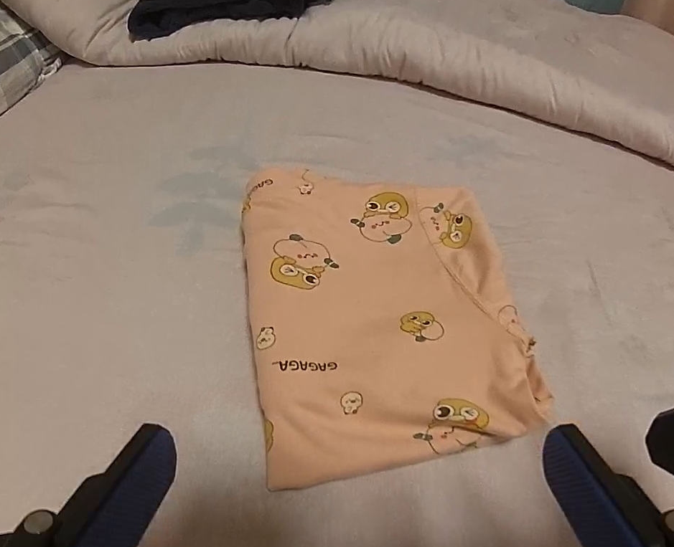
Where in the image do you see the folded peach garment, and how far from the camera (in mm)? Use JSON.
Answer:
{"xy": [385, 322], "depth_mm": 204}

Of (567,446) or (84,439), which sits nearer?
(567,446)

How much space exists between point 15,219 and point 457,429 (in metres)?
0.314

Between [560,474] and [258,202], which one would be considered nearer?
[560,474]

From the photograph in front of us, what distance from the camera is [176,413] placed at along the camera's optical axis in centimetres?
19.0

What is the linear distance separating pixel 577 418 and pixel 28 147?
455 millimetres

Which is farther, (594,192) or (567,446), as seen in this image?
(594,192)

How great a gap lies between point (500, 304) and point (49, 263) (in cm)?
26.3

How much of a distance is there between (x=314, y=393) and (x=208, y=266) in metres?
0.106

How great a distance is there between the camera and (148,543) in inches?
5.88

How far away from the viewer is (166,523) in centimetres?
15.6

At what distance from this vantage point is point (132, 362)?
20.4 cm

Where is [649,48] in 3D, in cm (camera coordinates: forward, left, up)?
(58.7, -56.1, 42.9)

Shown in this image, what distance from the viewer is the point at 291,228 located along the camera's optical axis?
0.231 m

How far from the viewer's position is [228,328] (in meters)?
0.223

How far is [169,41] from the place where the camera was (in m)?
0.403

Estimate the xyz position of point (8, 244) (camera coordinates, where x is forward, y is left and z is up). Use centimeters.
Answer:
(24.1, 22.3, 2.4)

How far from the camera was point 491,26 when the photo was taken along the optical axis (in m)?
0.473

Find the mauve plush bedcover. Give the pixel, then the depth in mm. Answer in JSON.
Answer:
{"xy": [26, 294], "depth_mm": 219}
